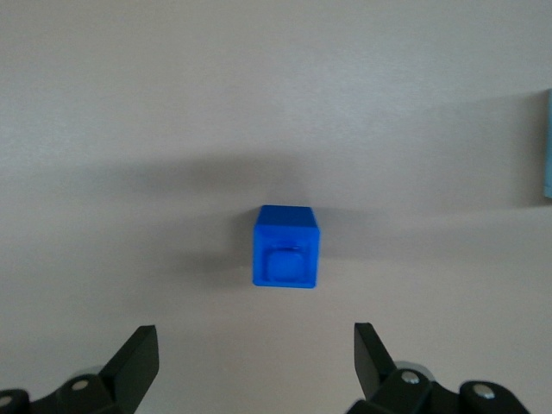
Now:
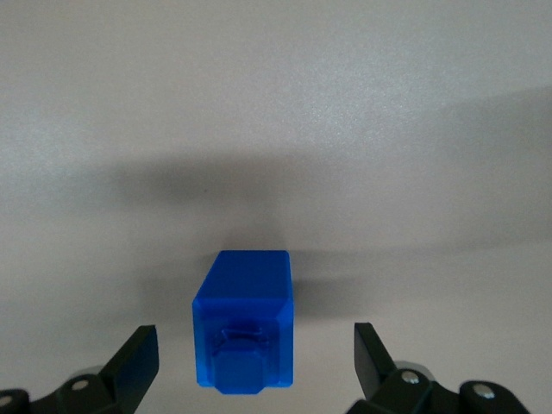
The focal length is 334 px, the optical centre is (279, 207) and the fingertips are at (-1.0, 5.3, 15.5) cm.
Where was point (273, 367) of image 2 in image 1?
[304, 273]
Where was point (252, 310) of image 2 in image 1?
[292, 234]
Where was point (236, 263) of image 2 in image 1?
[277, 209]
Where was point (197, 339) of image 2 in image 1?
[256, 250]
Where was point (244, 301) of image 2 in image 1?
[287, 228]
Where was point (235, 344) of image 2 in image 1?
[282, 252]
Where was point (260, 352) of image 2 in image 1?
[300, 254]
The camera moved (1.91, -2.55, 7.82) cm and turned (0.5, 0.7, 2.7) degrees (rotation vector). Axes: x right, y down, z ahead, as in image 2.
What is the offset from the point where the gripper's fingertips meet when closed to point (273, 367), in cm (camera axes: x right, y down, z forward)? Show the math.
Match in image 1: (304, 273)
Lens distortion: small
Without the rotation = (304, 273) rotated by (-0.5, -0.7, -2.7) degrees = (303, 275)
Parallax in y = 275 - 367 = -92 px
Pixels from centre = 275 - 207 = 68 px
Depth = (focal length * move down - pixels from centre * move ahead) / parallax = (334 * (-2.55) - 68 * 7.82) / (-92) = (-851.7 - 531.76) / (-92) = -1383.46 / (-92) = 15.0 cm
Right of the camera = (x - centre x) * depth / focal length = (273 - 279) * 15.0 / 334 = -0.3 cm
Down from the camera = (y - centre y) * depth / focal length = (367 - 207) * 15.0 / 334 = 7.2 cm
From the fingertips = (right, down, depth) - fingertips = (-0.3, 7.2, 15.0) - (-1.0, 5.3, 15.5) = (0.7, 1.9, -0.5) cm
If I closed now, would that point be between the fingertips? no
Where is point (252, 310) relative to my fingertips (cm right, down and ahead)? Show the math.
Match in image 1: (292, 234)
Lens distortion: small
Without the rotation = (292, 234) rotated by (-0.5, -0.7, -2.7) degrees = (289, 236)
Parallax in y = 236 - 310 = -74 px
Pixels from centre = 236 - 207 = 29 px
Depth = (focal length * move down - pixels from centre * move ahead) / parallax = (334 * (-2.55) - 29 * 7.82) / (-74) = (-851.7 - 226.78) / (-74) = -1078.48 / (-74) = 14.6 cm
Right of the camera = (x - centre x) * depth / focal length = (252 - 279) * 14.6 / 334 = -1.2 cm
Down from the camera = (y - centre y) * depth / focal length = (310 - 207) * 14.6 / 334 = 4.5 cm
From the fingertips = (right, down, depth) - fingertips = (-1.2, 4.5, 14.6) - (-1.0, 5.3, 15.5) = (-0.2, -0.8, -0.9) cm
If I closed now, would that point be between the fingertips? yes
